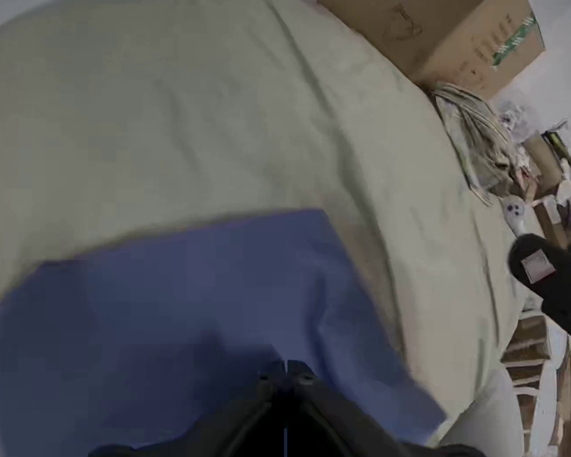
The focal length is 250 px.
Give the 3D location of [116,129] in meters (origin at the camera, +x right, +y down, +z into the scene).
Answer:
(-0.134, -0.084, 0.163)

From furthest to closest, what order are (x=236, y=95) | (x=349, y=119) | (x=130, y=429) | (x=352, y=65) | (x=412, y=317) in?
1. (x=352, y=65)
2. (x=349, y=119)
3. (x=236, y=95)
4. (x=412, y=317)
5. (x=130, y=429)

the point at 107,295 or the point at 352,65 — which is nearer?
the point at 107,295

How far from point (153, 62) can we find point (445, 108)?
0.626 m

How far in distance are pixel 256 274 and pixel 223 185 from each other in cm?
7.0

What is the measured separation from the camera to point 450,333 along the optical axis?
0.680 ft

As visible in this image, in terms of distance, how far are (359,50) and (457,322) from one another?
581 mm

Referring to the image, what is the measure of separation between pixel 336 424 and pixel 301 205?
157 mm

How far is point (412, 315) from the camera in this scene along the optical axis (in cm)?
19.4

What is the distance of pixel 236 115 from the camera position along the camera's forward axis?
0.216 meters

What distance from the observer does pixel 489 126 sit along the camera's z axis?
45.4cm

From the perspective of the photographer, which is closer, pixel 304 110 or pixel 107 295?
pixel 107 295

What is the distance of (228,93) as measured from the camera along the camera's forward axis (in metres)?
0.227

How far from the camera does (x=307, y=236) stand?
176 millimetres

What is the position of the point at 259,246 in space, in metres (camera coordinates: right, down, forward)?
(-0.017, 0.011, 0.160)

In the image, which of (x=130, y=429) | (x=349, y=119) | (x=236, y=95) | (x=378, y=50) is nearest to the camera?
(x=130, y=429)

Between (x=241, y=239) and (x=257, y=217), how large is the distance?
2.1 cm

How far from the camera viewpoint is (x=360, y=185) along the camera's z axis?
0.774 feet

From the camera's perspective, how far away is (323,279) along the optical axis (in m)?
0.165

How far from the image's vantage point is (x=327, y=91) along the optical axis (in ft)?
0.995

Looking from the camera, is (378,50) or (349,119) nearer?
(349,119)

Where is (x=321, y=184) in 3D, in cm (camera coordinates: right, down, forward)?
(3.1, -3.8, 21.4)

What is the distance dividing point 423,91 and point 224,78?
60.3 cm
